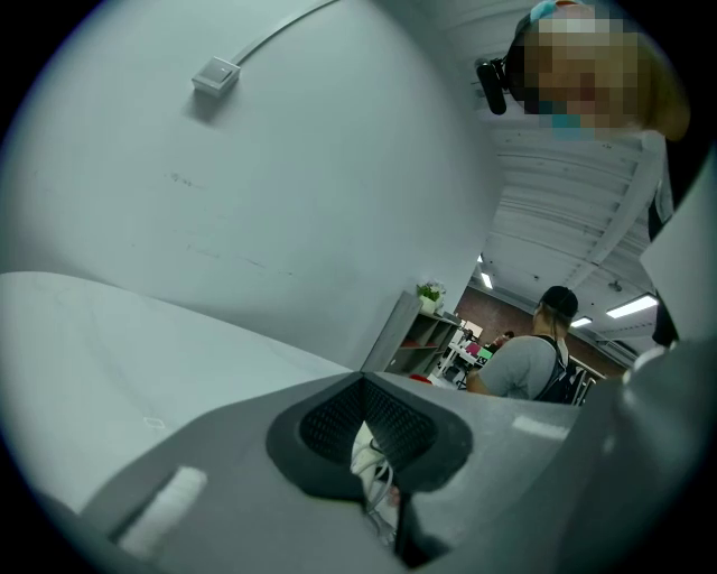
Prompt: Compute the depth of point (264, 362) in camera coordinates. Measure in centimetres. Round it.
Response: ~35 cm

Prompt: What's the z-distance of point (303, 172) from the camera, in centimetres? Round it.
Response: ~39 cm

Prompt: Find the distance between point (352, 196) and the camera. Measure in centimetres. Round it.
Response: ~49 cm

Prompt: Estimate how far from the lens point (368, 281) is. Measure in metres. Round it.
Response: ~0.66 m

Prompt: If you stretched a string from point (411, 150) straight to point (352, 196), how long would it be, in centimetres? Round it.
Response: ~33 cm

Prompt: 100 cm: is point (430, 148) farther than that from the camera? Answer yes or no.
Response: no

